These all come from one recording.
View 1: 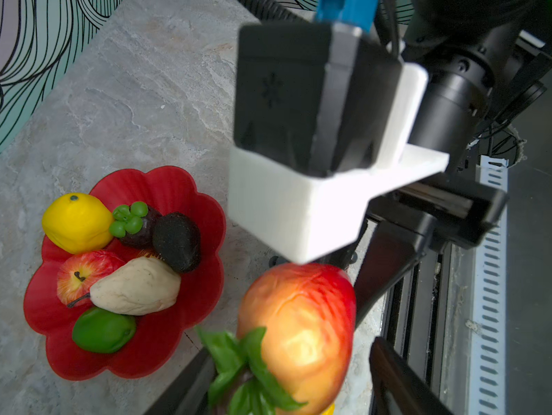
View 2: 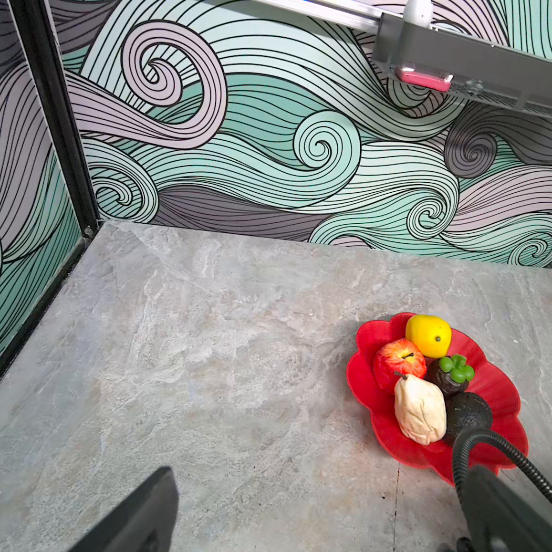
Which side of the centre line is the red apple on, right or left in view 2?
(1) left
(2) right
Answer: 2
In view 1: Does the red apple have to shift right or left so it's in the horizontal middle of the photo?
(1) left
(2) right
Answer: 2
